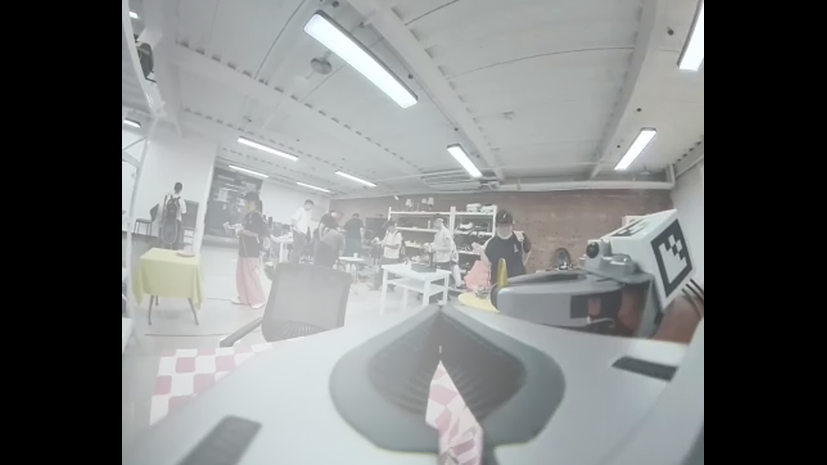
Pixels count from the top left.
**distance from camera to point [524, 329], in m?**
approx. 0.07 m

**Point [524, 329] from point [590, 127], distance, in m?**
approx. 3.31 m

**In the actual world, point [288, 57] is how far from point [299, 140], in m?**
approx. 2.38 m

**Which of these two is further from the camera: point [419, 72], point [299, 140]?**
point [299, 140]

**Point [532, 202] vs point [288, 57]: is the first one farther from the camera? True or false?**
true

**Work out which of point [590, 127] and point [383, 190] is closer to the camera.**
point [590, 127]

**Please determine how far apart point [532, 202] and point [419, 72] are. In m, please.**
approx. 3.62 m

